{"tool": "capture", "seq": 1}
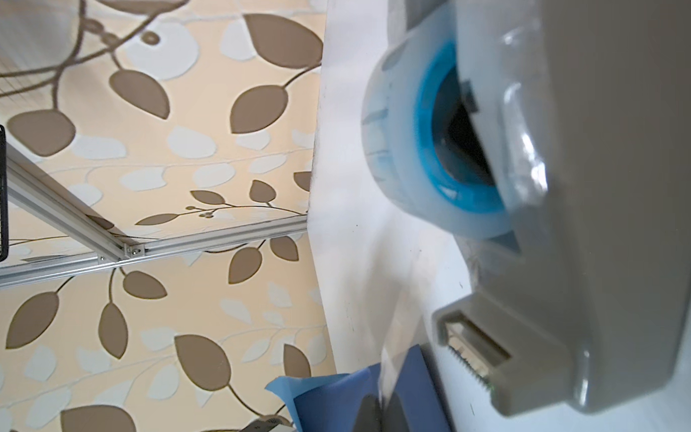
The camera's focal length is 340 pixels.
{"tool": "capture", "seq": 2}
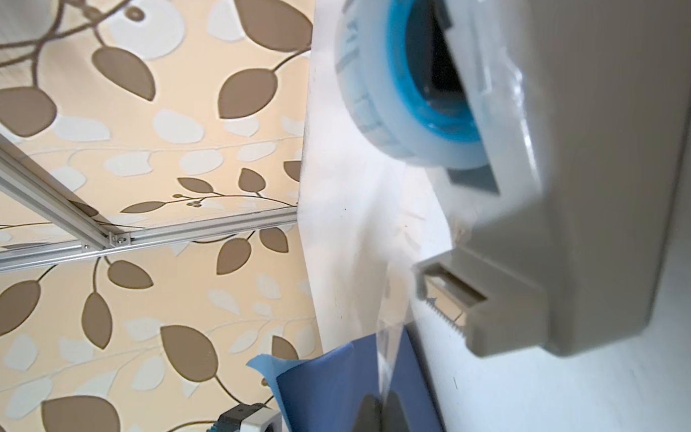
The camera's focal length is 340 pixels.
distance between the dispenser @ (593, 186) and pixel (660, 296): 0.036 metres
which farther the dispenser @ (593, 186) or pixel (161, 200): pixel (161, 200)
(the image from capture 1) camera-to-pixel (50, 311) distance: 0.789 metres
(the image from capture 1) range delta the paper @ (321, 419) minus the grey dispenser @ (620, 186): 0.156 metres
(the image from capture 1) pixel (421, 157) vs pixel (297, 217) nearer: pixel (421, 157)
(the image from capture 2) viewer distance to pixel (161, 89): 0.474 metres
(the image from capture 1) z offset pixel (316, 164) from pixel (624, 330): 0.479 metres
